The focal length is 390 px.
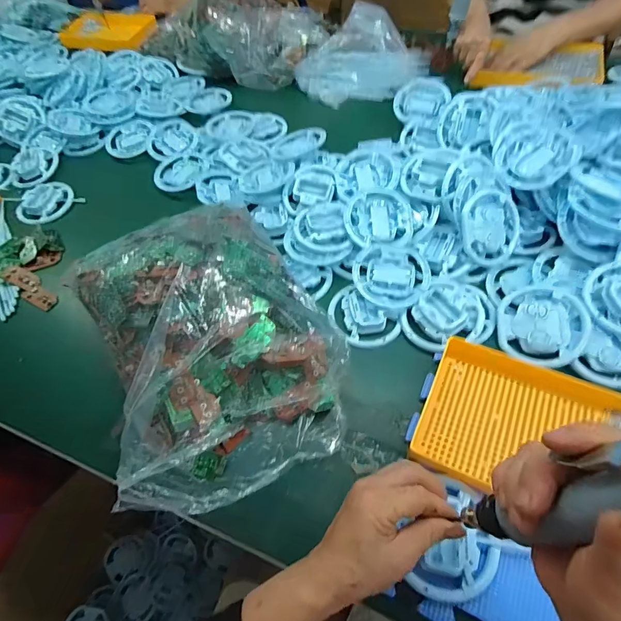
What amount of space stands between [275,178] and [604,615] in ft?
2.175

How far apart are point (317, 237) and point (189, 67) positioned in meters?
0.737

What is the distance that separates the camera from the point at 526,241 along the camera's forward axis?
603 millimetres

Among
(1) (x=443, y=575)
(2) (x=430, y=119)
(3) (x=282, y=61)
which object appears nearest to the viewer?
(1) (x=443, y=575)

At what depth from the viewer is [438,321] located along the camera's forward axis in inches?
19.82

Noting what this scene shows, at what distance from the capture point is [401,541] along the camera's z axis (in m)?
0.301

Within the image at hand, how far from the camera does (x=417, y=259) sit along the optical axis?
1.851 ft

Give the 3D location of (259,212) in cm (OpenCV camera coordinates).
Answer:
(-8.8, -17.0, 67.6)

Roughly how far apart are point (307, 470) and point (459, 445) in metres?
0.170

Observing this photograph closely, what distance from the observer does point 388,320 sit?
54.1 cm

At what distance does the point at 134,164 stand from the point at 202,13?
1.211ft

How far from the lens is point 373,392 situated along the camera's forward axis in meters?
0.488

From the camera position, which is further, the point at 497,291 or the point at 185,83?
the point at 185,83

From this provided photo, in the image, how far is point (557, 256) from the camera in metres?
0.550

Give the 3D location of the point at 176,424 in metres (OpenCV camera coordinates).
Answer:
(-0.149, 0.128, 0.436)

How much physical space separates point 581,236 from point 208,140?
69.8cm

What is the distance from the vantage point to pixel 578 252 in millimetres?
534

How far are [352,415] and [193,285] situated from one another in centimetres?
24.1

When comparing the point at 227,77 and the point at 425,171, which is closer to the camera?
the point at 425,171

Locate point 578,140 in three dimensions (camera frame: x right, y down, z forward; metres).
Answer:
(0.403, -0.255, 0.588)

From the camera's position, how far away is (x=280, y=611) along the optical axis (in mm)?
294

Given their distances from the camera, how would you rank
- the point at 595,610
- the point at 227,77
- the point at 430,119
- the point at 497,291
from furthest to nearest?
the point at 227,77
the point at 430,119
the point at 497,291
the point at 595,610

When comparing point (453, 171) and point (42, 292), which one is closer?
point (453, 171)
